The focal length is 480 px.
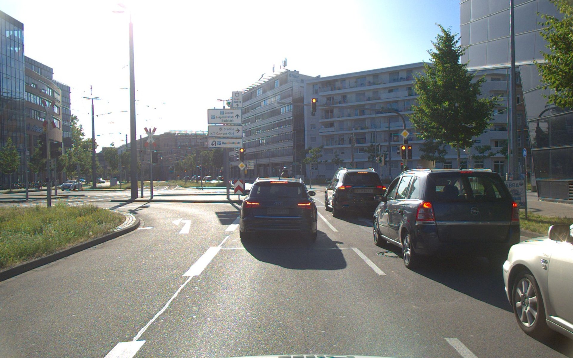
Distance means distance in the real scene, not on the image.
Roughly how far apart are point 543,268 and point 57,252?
8739 mm

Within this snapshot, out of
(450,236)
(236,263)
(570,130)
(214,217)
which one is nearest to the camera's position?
(450,236)

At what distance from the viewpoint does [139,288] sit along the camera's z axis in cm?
656

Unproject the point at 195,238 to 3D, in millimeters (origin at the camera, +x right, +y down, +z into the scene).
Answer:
(-2359, 1456, 11825)

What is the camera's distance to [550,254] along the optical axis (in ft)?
14.5

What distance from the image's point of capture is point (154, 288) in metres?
6.60

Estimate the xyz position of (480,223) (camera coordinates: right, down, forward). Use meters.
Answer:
(2.81, 0.67, 7.14)

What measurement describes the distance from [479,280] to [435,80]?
15.1 metres

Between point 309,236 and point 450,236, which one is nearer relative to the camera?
point 450,236

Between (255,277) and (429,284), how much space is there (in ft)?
8.26

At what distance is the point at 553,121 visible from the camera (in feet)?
69.7

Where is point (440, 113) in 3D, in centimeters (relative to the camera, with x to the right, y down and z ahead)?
(606, -241, 1952)

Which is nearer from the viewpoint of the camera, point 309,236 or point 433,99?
point 309,236

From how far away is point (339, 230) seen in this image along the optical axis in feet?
44.1

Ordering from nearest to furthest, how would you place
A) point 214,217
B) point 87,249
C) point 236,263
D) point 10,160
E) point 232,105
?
1. point 236,263
2. point 87,249
3. point 214,217
4. point 232,105
5. point 10,160

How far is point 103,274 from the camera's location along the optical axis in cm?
767

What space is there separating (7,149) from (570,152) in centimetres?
6951

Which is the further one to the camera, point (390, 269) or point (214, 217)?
point (214, 217)

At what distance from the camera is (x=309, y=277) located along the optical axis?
23.6 ft

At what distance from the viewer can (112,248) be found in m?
10.7

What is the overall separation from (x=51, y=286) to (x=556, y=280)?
6.44 metres

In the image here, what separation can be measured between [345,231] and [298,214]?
3.12m

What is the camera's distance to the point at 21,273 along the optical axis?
26.6 feet
